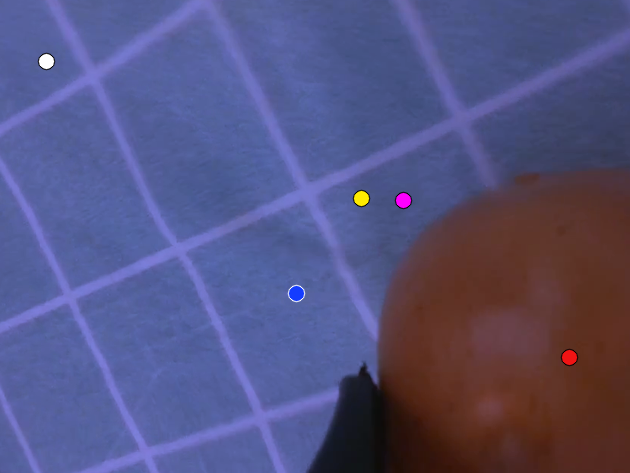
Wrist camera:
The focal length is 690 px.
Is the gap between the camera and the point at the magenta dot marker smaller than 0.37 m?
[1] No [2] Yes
[2]

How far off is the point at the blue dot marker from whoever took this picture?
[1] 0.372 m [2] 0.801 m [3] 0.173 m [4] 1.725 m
[3]

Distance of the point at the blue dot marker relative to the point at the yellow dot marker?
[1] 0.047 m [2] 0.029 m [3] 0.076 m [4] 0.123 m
[2]

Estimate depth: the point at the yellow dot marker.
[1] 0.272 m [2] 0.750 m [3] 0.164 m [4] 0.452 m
[3]

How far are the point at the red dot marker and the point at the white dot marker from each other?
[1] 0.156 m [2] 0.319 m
[1]

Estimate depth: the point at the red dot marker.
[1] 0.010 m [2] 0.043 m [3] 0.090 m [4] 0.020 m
[3]

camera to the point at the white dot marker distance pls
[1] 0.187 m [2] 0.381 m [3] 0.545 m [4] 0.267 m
[1]

